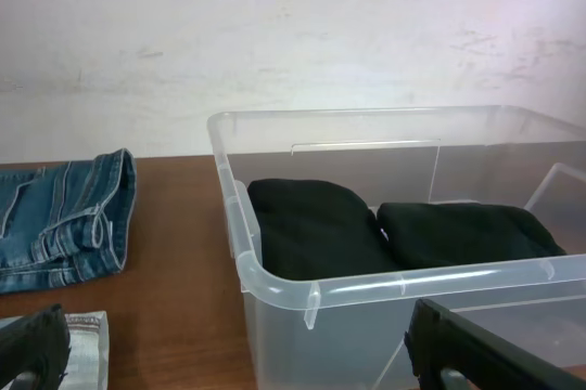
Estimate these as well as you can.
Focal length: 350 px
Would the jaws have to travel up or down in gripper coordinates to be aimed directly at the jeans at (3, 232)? down
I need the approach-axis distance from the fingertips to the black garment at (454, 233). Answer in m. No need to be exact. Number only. 0.23
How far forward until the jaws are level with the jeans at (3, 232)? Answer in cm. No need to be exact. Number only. 22
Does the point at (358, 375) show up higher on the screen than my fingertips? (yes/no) No
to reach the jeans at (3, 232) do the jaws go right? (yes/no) No
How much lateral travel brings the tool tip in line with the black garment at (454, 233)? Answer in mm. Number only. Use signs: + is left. -214
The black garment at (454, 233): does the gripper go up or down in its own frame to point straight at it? down
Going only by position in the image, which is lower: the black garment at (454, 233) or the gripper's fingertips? The gripper's fingertips
